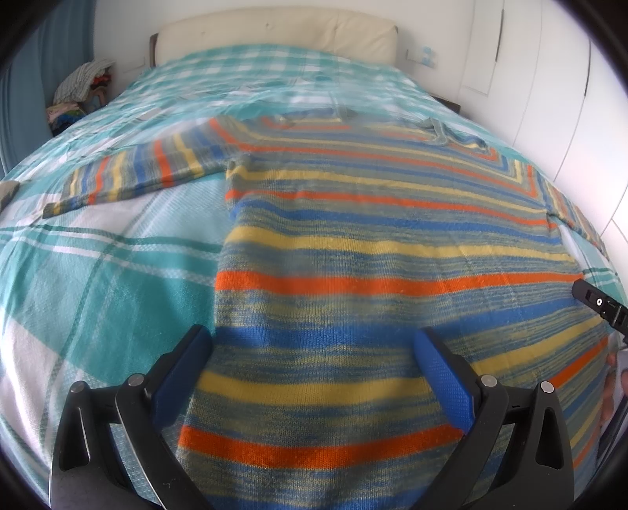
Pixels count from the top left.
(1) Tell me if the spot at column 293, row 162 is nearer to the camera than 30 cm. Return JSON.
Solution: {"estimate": true}
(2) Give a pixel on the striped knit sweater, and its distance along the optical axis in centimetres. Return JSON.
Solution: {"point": [373, 251], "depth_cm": 13.2}
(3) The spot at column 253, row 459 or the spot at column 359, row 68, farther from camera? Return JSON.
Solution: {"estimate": "spot at column 359, row 68"}
